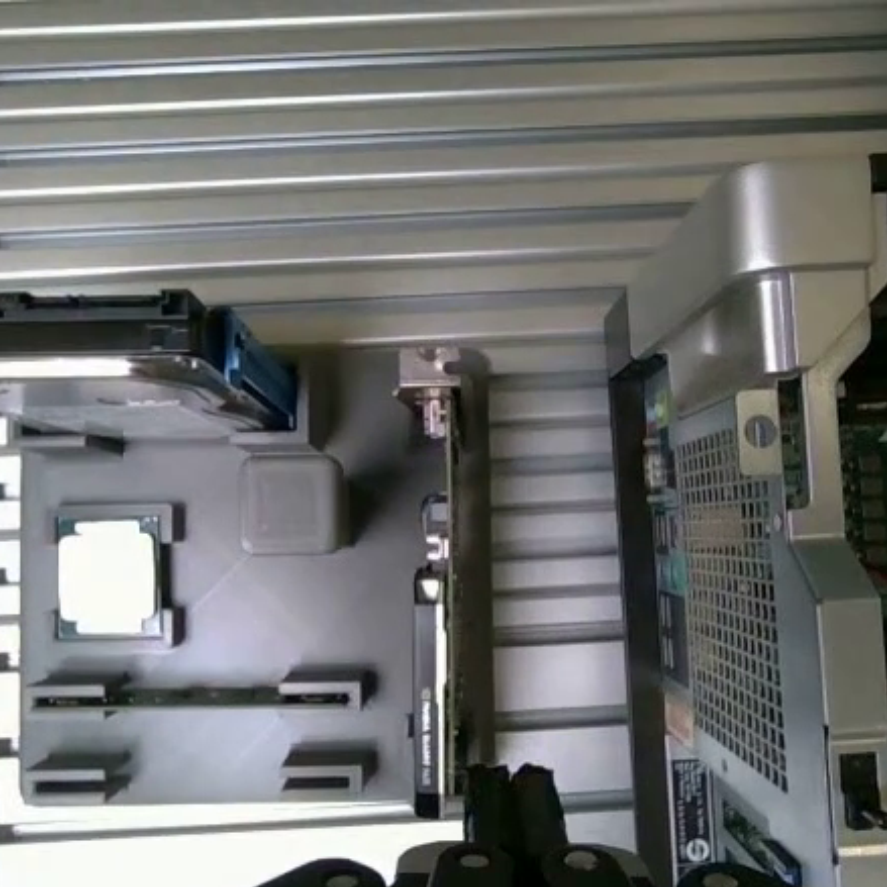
Input: Any idea how wide the square silver processor at column 112, row 564 is?
Options: 7.1 cm | 10.5 cm | 4.8 cm | 15.5 cm
Output: 4.8 cm
